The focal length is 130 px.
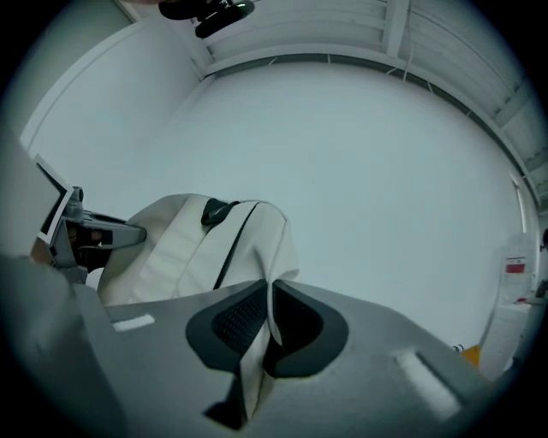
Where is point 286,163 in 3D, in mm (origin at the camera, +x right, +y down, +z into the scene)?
(57, -228, 519)

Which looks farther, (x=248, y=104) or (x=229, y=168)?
(x=248, y=104)

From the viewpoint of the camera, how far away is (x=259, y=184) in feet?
1.72

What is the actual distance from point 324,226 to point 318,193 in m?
0.12

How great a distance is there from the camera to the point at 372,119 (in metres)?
0.48

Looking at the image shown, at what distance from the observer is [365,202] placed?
418 millimetres

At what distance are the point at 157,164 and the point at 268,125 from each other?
0.89m

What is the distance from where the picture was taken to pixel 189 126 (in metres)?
0.78

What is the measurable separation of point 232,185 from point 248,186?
81mm

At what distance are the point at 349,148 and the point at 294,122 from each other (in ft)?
0.98

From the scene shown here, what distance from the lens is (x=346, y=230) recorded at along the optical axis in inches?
16.33

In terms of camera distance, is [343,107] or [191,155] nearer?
[343,107]

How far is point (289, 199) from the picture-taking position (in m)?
0.48

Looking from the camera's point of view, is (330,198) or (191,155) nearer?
(330,198)

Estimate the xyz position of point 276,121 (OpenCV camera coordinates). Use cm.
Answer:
(2.2, -50.3, 58.6)

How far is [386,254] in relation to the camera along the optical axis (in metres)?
0.36

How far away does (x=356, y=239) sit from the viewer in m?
0.40
